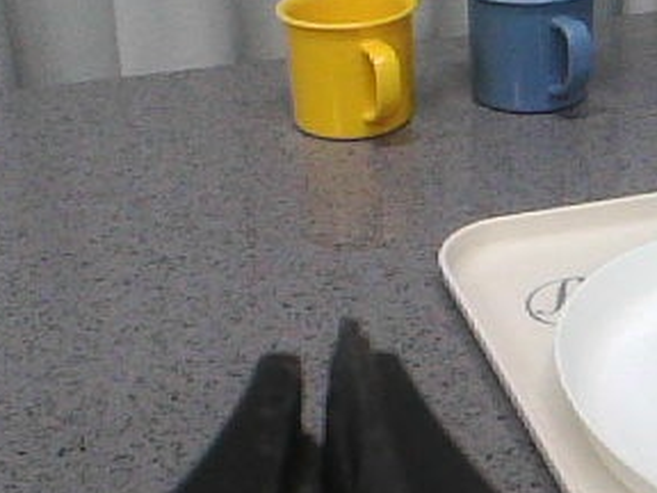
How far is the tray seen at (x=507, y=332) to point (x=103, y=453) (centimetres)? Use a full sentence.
The distance of the tray seen at (x=507, y=332) from point (x=103, y=453) is about 15.8 centimetres.

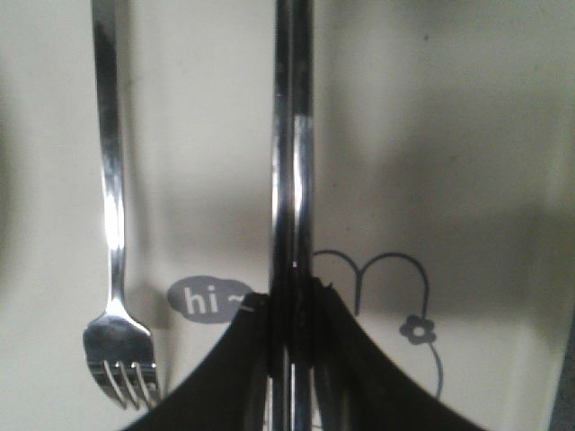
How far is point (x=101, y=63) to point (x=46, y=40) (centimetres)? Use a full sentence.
The distance of point (x=101, y=63) from point (x=46, y=40) is about 1.9 centimetres.

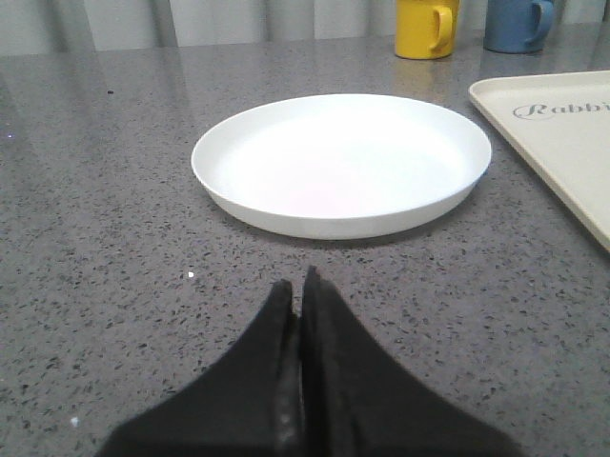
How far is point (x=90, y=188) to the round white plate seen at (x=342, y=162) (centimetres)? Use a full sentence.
The distance of point (x=90, y=188) from the round white plate seen at (x=342, y=162) is about 16.7 centimetres.

